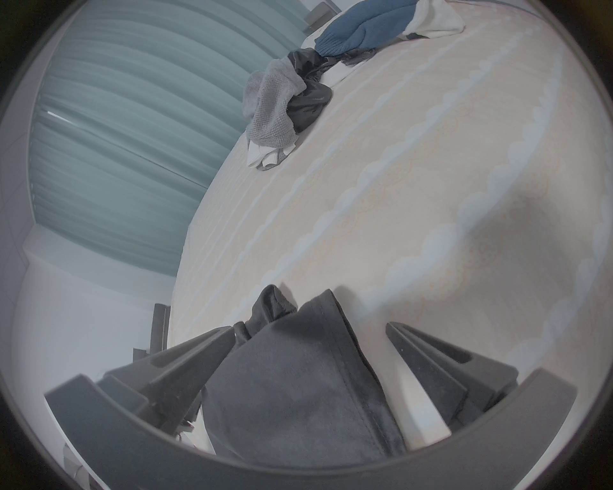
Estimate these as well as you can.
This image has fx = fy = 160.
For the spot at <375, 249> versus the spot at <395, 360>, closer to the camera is the spot at <395, 360>.
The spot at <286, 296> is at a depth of 150 mm.
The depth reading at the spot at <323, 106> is 230 mm.
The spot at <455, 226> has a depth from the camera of 74 mm.
